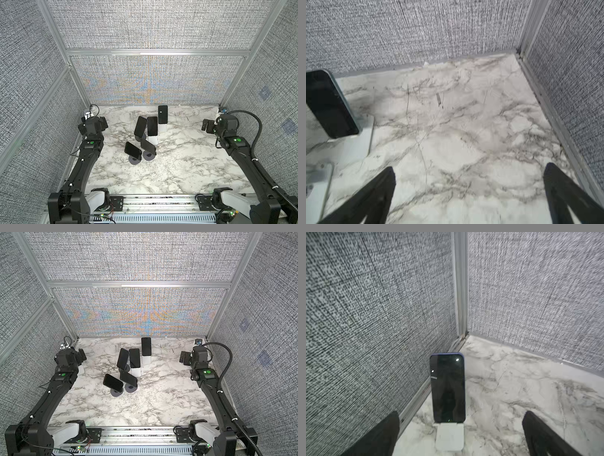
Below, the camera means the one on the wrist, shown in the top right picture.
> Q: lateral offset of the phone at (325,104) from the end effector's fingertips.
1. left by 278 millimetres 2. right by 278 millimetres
1
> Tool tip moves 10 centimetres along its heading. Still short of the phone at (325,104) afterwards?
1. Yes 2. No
1
